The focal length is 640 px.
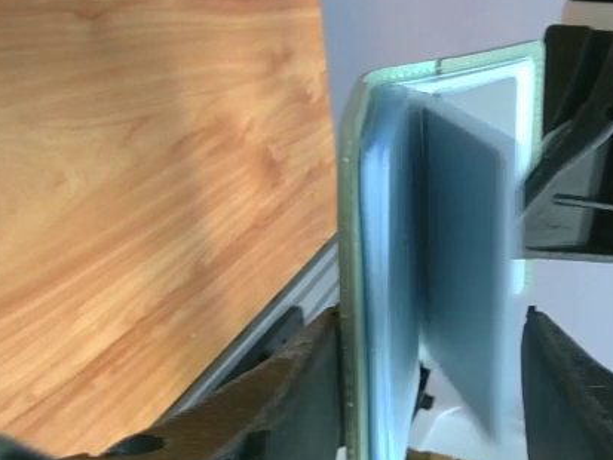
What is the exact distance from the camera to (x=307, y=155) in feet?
2.191

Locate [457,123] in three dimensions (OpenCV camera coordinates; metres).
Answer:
(0.029, -0.020, 0.121)

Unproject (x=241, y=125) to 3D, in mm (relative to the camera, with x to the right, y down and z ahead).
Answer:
(-49, -83, 536)

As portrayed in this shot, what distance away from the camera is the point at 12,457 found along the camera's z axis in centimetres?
3.8

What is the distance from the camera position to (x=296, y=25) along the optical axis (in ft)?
2.060

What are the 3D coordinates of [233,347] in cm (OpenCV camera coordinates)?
(-5.5, 9.5, 53.8)

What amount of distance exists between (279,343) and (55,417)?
253 millimetres

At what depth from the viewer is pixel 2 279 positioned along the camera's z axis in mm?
333

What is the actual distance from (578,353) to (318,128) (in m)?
0.597

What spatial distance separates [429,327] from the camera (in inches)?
5.93

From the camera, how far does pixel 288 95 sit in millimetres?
618

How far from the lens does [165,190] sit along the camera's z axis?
45.0 cm

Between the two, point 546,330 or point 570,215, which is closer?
point 546,330

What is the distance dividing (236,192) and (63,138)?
185 mm

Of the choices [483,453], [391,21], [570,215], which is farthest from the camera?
[391,21]

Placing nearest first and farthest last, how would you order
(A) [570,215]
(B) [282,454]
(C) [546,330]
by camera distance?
(B) [282,454]
(C) [546,330]
(A) [570,215]

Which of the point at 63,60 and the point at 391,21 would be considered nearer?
the point at 63,60

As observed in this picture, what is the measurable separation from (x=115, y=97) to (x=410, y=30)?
40.2 cm

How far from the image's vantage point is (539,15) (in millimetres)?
649

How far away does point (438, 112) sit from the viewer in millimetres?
127

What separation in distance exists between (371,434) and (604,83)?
0.636 feet

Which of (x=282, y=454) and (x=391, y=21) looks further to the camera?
(x=391, y=21)

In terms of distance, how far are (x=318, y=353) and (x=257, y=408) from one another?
2.5 centimetres
